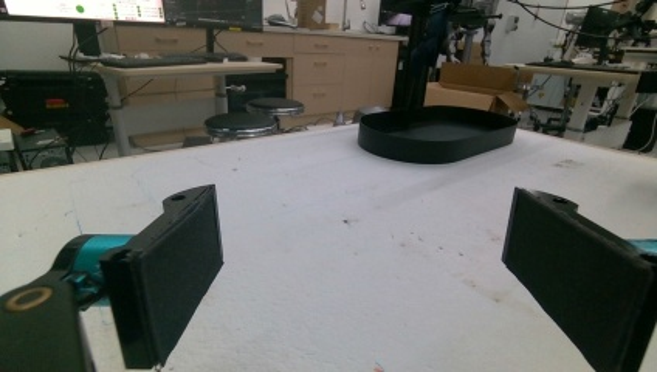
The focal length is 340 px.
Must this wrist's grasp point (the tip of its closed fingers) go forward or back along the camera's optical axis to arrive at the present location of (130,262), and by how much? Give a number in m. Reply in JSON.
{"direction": "back", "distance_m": 0.053}

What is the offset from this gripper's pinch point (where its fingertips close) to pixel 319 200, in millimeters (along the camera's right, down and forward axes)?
(-18, 6, 193)

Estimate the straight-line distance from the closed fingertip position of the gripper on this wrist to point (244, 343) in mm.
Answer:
97

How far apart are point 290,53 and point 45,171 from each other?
259.8 centimetres

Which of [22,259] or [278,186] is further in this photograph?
[278,186]

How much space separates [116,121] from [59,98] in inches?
32.05

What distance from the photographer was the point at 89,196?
293 mm

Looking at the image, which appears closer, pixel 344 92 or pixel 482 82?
pixel 482 82

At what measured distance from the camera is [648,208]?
1.066 ft

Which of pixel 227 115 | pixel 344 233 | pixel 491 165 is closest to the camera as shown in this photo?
pixel 344 233

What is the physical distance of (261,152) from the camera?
0.42 meters

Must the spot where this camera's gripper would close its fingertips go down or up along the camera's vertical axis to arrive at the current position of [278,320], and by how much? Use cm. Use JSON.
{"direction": "down", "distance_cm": 6.3}

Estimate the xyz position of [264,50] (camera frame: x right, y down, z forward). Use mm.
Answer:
(-496, -1044, 2581)

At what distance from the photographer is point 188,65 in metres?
1.44

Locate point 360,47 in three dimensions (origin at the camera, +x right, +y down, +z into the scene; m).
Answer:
(0.290, -1.276, 3.086)

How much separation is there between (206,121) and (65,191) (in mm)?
1245

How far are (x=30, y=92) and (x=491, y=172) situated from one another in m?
2.64

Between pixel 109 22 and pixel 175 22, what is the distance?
0.32 metres

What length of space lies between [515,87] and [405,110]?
1909 millimetres

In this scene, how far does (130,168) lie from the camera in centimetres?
35.7

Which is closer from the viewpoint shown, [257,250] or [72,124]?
[257,250]

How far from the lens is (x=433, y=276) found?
0.21 m

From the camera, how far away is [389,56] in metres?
3.33

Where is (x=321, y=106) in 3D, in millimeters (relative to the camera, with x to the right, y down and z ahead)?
(-65, -723, 3047)

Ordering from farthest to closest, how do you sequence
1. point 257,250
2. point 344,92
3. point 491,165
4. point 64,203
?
point 344,92, point 491,165, point 64,203, point 257,250

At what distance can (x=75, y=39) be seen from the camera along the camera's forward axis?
1.47m

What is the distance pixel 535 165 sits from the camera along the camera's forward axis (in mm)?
433
